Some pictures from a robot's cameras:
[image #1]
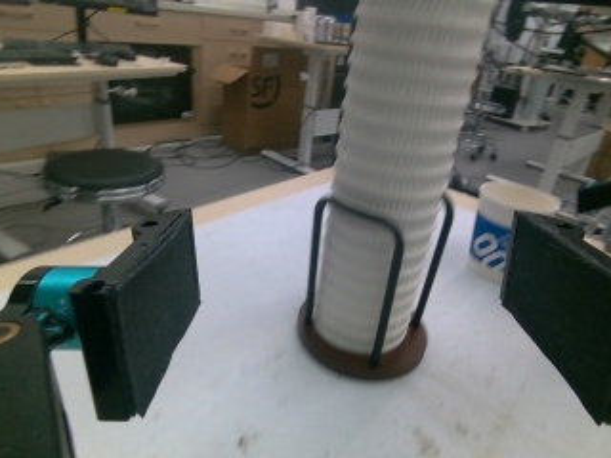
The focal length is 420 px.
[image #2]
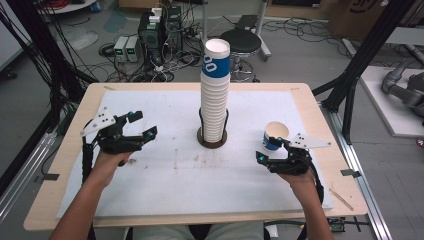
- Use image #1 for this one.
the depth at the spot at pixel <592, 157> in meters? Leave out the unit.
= 2.99
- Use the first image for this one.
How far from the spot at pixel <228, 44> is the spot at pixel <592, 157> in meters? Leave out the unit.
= 2.75
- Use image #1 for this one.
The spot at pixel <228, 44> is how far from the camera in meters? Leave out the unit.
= 2.82
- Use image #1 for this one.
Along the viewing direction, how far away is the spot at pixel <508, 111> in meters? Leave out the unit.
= 4.08
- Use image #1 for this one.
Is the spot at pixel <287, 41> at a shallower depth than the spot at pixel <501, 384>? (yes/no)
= No
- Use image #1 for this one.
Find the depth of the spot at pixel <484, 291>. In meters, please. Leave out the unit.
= 0.43
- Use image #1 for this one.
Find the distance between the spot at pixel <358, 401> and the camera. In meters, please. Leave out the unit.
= 0.29
